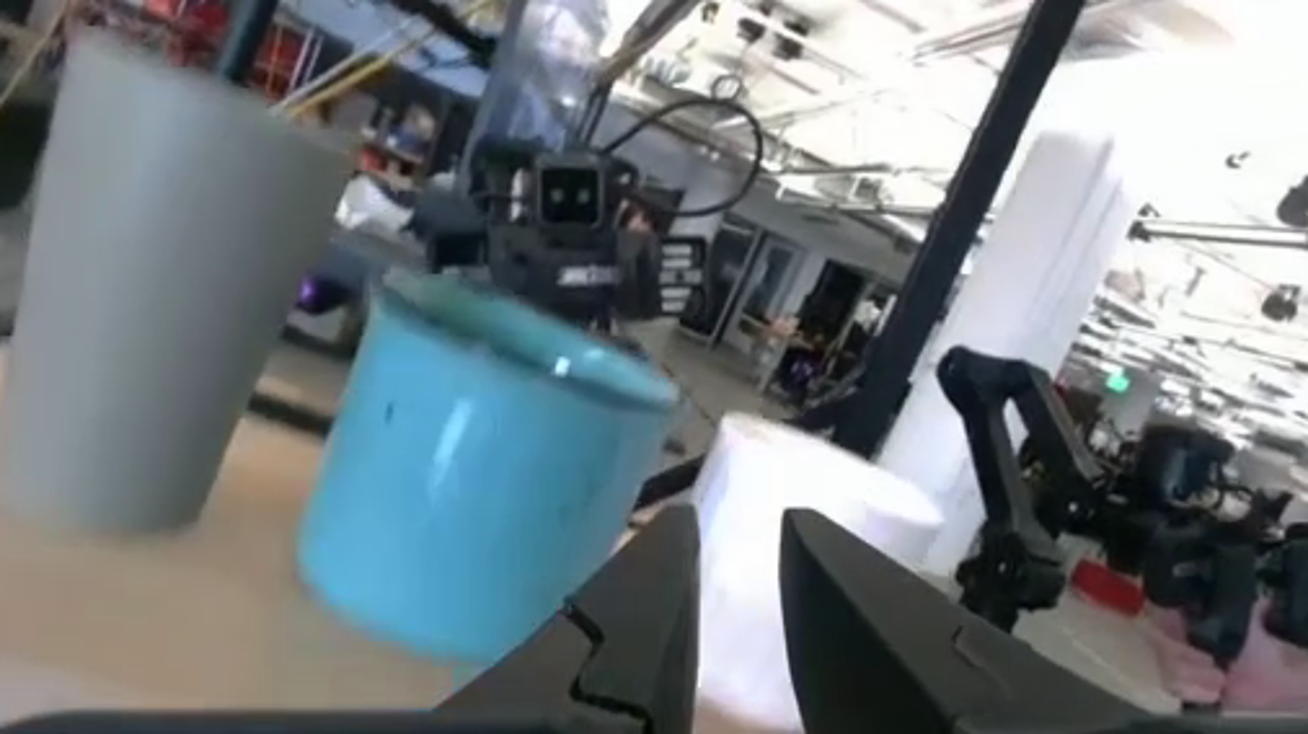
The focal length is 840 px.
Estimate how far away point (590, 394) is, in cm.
24.0
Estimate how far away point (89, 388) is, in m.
0.240
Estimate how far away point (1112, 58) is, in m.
3.991
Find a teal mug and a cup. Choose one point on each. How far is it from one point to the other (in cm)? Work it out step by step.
Teal mug: pixel (492, 479), depth ≈ 24.1 cm
Cup: pixel (156, 285), depth ≈ 23.2 cm
Offset in the image plane ≈ 10.7 cm
Depth offset = 24.1 − 23.2 = 0.9 cm
Total distance = √(offset in the image plane² + depth offset²) = √(10.7² + 0.9²) = 10.7 cm
